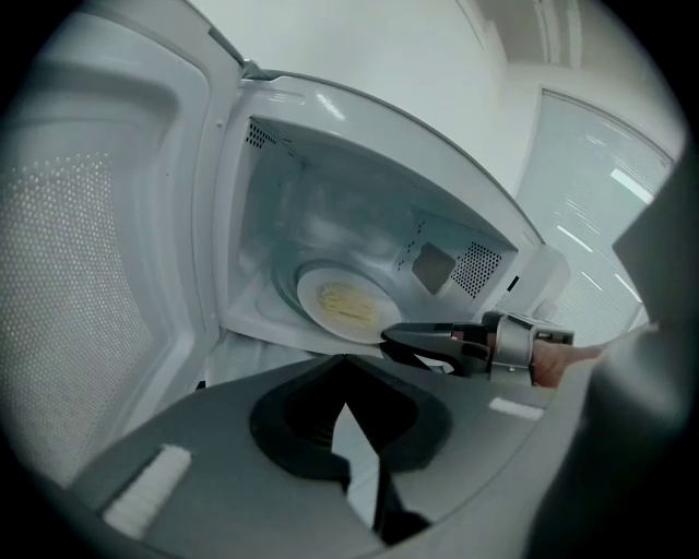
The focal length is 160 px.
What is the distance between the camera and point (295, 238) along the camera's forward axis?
14.50 inches

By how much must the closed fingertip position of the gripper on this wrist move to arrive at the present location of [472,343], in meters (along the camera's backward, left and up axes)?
(-0.004, -0.096, -0.002)

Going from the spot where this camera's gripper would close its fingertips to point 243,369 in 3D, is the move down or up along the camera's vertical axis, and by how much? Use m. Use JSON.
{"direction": "down", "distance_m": 0.039}

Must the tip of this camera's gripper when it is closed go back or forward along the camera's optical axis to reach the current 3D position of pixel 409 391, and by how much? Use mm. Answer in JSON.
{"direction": "back", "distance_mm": 48}

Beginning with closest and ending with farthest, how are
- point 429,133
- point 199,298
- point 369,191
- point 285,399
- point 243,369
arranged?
point 285,399, point 429,133, point 199,298, point 243,369, point 369,191

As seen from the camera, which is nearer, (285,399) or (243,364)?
(285,399)

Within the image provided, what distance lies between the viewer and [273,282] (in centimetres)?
21.3

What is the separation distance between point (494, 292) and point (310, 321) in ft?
0.736

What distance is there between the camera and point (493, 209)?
0.361 feet

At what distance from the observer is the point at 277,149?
0.453 feet

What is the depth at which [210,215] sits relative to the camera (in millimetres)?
93

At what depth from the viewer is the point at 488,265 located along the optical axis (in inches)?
6.89

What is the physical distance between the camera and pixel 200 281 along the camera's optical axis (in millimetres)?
103

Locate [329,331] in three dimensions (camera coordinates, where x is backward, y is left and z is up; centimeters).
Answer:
(-18.0, 2.2, -6.1)

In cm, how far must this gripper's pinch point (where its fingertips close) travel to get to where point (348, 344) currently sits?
6.9

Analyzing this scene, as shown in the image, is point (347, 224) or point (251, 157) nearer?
point (251, 157)

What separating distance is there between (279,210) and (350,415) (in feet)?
1.091

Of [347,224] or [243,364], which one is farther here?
[347,224]

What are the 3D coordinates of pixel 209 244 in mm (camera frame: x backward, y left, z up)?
(-103, 107, 26)

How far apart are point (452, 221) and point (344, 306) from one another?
233mm

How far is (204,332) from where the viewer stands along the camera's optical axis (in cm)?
12.1

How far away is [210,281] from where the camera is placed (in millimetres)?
118

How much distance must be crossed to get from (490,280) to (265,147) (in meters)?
0.280

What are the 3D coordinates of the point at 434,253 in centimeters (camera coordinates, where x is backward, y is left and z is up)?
(-28.3, -15.7, 4.5)

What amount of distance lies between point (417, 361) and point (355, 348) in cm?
6.8

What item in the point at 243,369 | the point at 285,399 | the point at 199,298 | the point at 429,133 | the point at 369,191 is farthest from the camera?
the point at 369,191

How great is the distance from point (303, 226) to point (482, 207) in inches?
13.37
